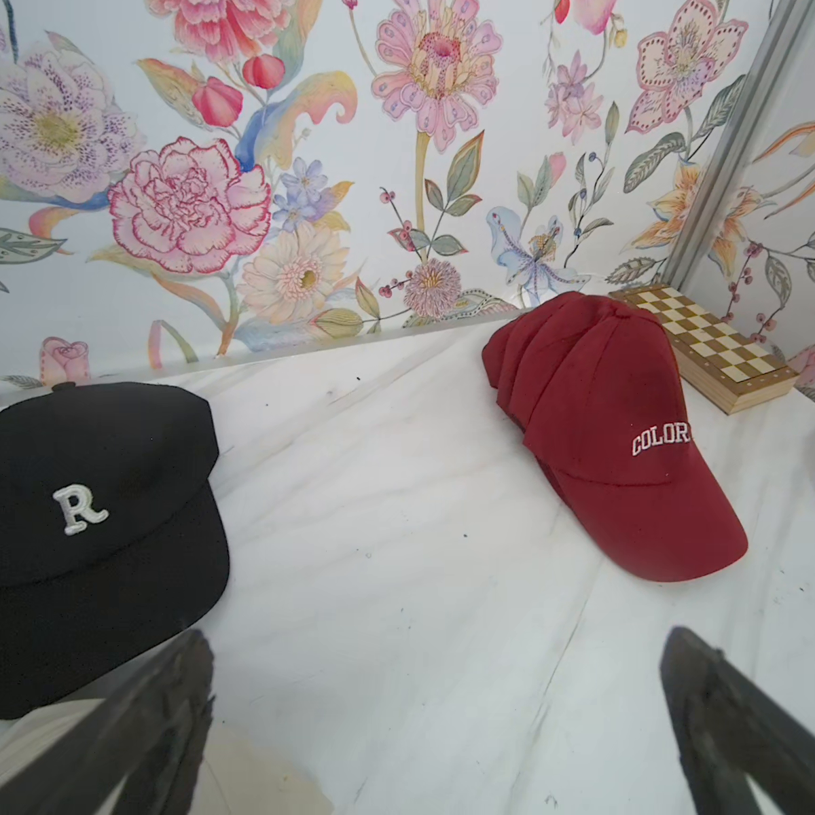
> If this photo were flipped upside down, would the red cap seen at [591, 377] appear below the black cap seen at [71, 536]?
yes
> Ranked by vertical place in the image, with rank 1 nearest the top edge, which of the black cap seen at [71, 536] or the red cap seen at [591, 377] has the lower-numbered rank?
the red cap
> Imagine wiping the image blank with a sideways stroke beginning at the right border. Does the black cap seen at [71, 536] vanish ahead of the centre point?
no
> A lid slides in horizontally and hides the red cap seen at [591, 377] only after hiding the black cap seen at [71, 536]. From which side of the image does it enter: left or right?
left
